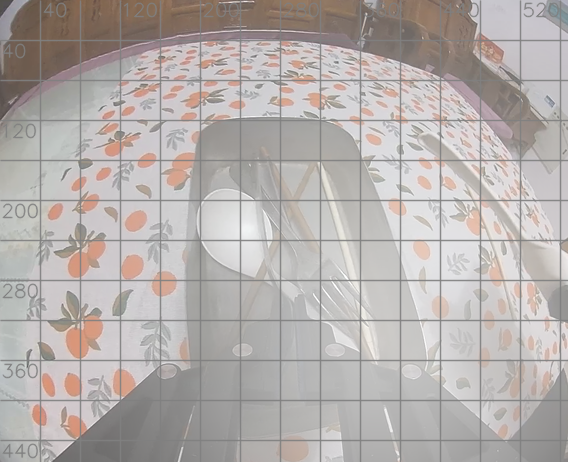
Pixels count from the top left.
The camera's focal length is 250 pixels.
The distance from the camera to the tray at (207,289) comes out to 161 millimeters.
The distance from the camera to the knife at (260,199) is 181 millimeters.
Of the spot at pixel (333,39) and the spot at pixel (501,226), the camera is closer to the spot at pixel (501,226).
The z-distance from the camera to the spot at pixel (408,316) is 126 millimeters.
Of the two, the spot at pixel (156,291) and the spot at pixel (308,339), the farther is the spot at pixel (156,291).
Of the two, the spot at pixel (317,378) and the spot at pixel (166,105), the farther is the spot at pixel (166,105).
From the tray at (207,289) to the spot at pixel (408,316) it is 132 millimeters.
